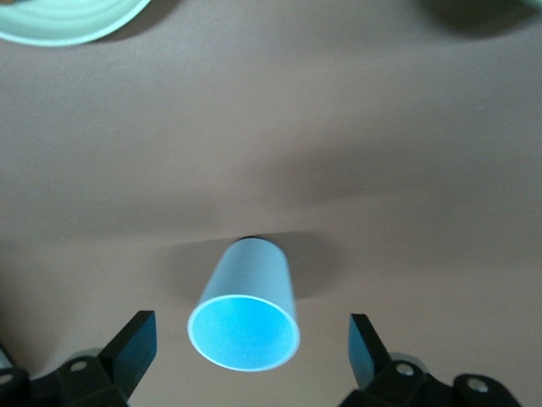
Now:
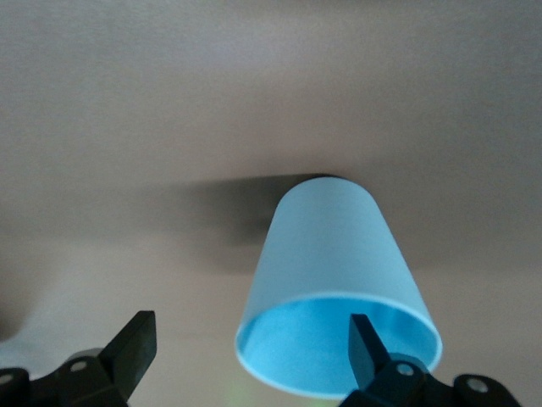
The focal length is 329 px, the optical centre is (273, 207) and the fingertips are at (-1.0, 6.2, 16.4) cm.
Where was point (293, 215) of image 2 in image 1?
[228, 261]
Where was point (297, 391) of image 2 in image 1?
[227, 364]
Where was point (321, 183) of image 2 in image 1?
[248, 241]
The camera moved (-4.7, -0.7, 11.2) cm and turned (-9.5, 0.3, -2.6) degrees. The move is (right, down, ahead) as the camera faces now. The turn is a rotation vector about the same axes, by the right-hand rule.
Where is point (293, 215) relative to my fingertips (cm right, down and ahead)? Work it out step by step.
In image 1: (228, 261)
Lens distortion: small
With the camera's turn undone = (228, 261) rotated by (9.5, -0.3, 2.6) degrees = (226, 204)
Shift in x = 226 - 293 = -67 px
Pixels from centre = 226 - 273 = -47 px
Depth = (focal length × move right - pixels from centre × move ahead) / shift = (329 × (-4.7) - (-47) × 11.2) / (-67) = (-1546.3 - (-526.4)) / (-67) = -1019.9 / (-67) = 15.2 cm
Right of the camera = (x - centre x) × depth / focal length = (293 - 273) × 15.2 / 329 = 0.9 cm
Down from the camera = (y - centre y) × depth / focal length = (215 - 207) × 15.2 / 329 = 0.4 cm
From the fingertips = (right, down, depth) - fingertips = (0.9, 0.4, 15.2) - (-1.0, 6.2, 16.4) = (1.9, -5.8, -1.2) cm
Would the fingertips close on that exact spot? no
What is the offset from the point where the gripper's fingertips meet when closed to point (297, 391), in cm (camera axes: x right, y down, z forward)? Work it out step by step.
In image 1: (227, 364)
Lens distortion: small
With the camera's turn undone = (227, 364) rotated by (9.5, -0.3, 2.6) degrees = (223, 299)
Shift in y = 299 - 391 = -92 px
Pixels from centre = 299 - 207 = 92 px
Depth = (focal length × move down - pixels from centre × move ahead) / shift = (329 × (-0.7) - 92 × 11.2) / (-92) = (-230.3 - 1030.4) / (-92) = -1260.7 / (-92) = 13.7 cm
Right of the camera = (x - centre x) × depth / focal length = (297 - 273) × 13.7 / 329 = 1.0 cm
Down from the camera = (y - centre y) × depth / focal length = (391 - 207) × 13.7 / 329 = 7.7 cm
From the fingertips = (right, down, depth) - fingertips = (1.0, 7.7, 13.7) - (-1.0, 6.2, 16.4) = (2.0, 1.5, -2.7) cm
Would the fingertips close on that exact spot? maybe
